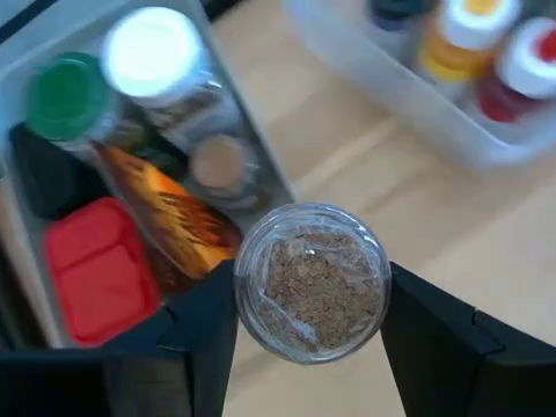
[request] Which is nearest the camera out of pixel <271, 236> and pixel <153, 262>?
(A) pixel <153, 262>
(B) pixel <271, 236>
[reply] (B) pixel <271, 236>
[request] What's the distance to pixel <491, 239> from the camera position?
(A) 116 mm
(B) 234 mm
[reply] (B) 234 mm
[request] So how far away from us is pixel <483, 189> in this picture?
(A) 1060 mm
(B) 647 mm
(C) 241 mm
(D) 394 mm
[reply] (C) 241 mm
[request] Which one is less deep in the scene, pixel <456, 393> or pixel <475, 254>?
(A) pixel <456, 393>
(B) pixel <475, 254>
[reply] (A) pixel <456, 393>
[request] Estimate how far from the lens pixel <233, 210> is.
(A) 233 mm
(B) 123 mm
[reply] (A) 233 mm
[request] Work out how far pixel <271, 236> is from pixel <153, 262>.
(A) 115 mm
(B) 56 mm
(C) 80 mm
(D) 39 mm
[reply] (A) 115 mm
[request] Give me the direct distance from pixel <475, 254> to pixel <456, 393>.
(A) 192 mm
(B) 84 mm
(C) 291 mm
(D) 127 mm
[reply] (A) 192 mm
